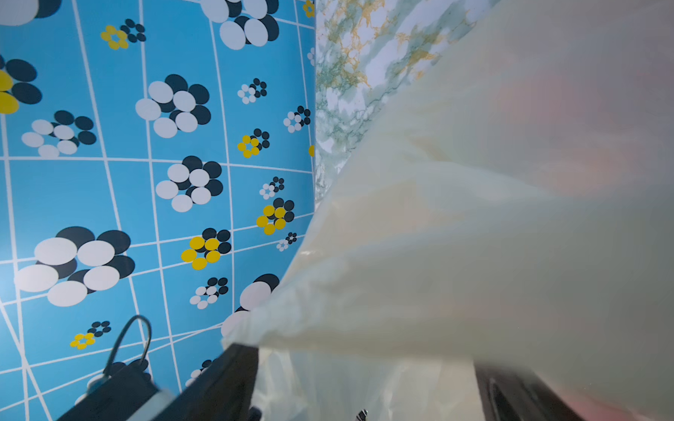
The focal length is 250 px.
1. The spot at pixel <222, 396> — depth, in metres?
About 0.077 metres.
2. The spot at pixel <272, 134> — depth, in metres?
About 0.616 metres.
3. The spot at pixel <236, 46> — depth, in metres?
About 0.531 metres.
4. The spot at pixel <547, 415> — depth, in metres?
About 0.056 metres.
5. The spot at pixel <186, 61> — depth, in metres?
About 0.500 metres.
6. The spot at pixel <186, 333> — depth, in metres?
About 0.648 metres.
